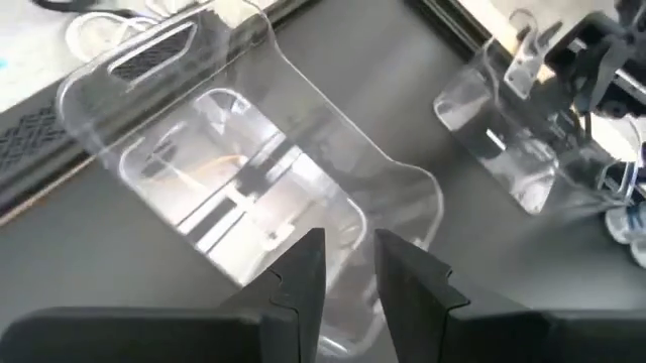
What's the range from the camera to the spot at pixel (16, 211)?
Around 25.0 cm.

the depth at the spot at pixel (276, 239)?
Around 31.7 cm.

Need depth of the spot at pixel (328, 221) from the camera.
Around 34.1 cm.

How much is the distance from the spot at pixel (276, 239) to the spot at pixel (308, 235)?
Around 22.9 cm.

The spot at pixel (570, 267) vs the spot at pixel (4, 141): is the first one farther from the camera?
Yes.

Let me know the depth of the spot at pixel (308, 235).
Around 9.5 cm.

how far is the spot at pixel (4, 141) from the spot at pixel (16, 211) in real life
Around 5.6 cm.

